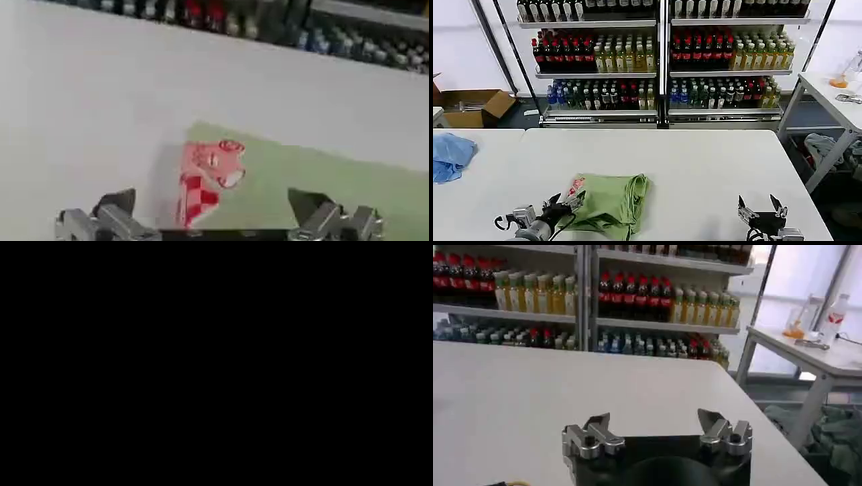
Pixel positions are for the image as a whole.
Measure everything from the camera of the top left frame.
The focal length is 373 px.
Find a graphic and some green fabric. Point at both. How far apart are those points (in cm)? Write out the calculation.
Graphic: at (205, 182), depth ≈ 28.2 cm
Green fabric: at (418, 219), depth ≈ 29.2 cm
Difference in the image plane ≈ 17.2 cm
Depth difference = 29.2 − 28.2 = 1.0 cm
Distance = √(difference in the image plane² + depth difference²) = √(17.2² + 1.0²) = 17.2 cm
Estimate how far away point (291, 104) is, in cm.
41.8
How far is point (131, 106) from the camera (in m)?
0.350
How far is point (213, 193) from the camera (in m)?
0.275
